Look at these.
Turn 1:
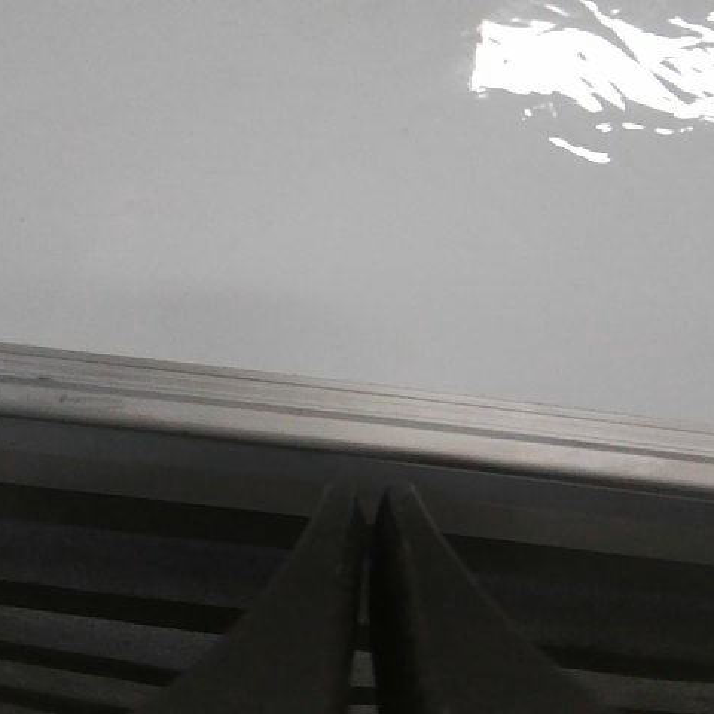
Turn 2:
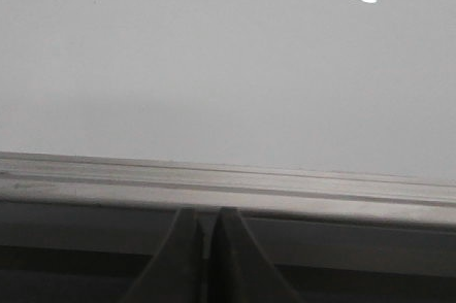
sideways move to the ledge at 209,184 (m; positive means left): -0.002
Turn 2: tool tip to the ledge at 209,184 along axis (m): 0.090
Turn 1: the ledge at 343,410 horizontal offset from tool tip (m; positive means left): +0.007
